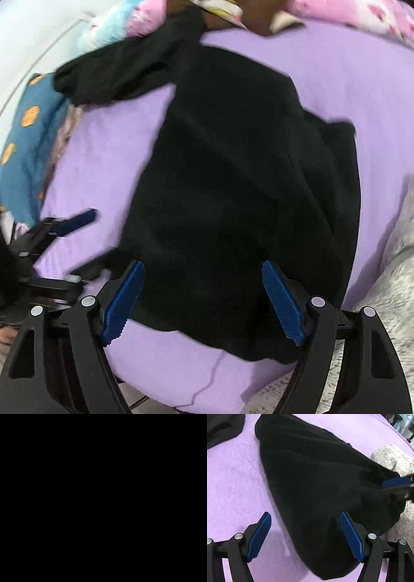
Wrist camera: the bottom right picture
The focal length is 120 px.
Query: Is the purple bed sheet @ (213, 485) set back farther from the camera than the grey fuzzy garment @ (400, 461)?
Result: No
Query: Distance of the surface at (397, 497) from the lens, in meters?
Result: 0.148 meters
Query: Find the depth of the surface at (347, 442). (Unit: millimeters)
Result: 434 millimeters
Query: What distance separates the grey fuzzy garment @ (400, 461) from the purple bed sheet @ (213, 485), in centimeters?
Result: 56.0 centimeters
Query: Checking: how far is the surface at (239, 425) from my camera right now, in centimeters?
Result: 29.4 centimeters
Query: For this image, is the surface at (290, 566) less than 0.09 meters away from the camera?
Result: No
